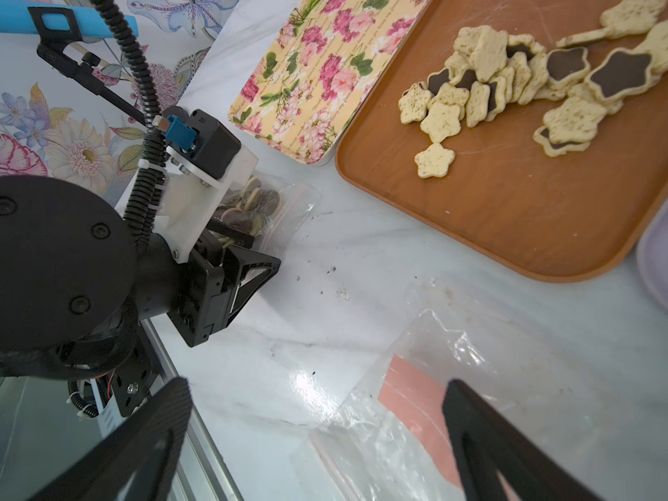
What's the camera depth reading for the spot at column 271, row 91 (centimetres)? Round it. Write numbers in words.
Thirty-eight centimetres.
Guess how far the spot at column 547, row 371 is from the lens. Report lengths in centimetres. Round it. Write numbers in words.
Eighteen centimetres.
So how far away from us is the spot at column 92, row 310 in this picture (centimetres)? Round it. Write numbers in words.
Eleven centimetres.
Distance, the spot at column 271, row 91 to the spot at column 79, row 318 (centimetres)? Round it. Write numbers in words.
Thirty-seven centimetres.
